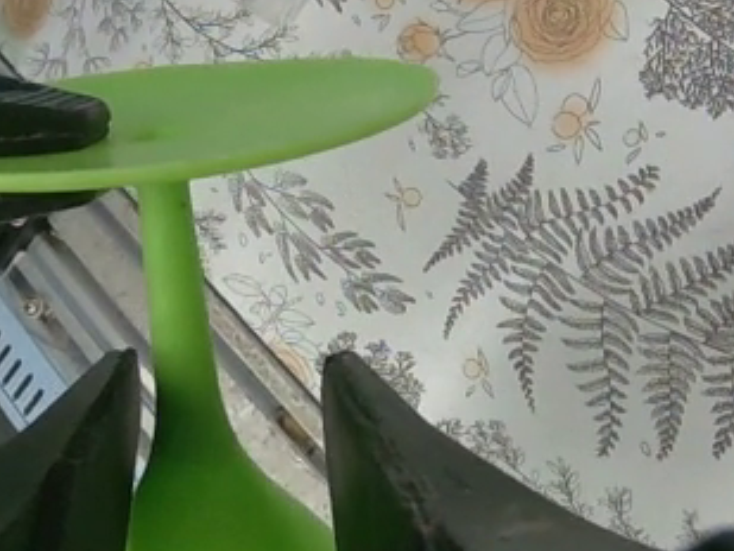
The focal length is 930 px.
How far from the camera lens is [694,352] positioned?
342 mm

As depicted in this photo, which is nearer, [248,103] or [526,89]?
[248,103]

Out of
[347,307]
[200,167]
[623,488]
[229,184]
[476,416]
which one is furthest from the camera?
[229,184]

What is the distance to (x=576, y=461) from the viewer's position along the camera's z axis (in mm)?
354

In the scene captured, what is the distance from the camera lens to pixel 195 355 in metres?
0.130

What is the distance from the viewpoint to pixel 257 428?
40.7 cm

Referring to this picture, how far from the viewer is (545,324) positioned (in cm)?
36.3

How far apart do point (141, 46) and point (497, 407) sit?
0.246m

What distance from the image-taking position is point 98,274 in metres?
0.451

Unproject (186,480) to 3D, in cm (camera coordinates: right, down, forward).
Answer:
(-2.5, 2.9, 12.9)

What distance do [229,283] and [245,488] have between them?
0.957ft

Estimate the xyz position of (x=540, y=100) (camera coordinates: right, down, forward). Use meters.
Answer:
(0.066, -0.068, 0.371)

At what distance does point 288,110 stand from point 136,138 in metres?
0.021

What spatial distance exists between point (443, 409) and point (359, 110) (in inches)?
10.36

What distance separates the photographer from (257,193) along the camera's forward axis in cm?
41.8

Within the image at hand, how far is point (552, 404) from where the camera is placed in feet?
1.178

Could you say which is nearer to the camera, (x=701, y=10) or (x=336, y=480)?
(x=336, y=480)

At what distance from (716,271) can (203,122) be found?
26.2 cm

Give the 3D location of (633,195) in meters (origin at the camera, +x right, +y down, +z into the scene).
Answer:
(0.095, -0.029, 0.354)

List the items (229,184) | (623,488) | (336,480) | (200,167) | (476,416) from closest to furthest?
1. (200,167)
2. (336,480)
3. (623,488)
4. (476,416)
5. (229,184)

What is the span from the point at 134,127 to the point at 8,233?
38.2cm

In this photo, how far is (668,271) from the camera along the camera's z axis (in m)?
0.347
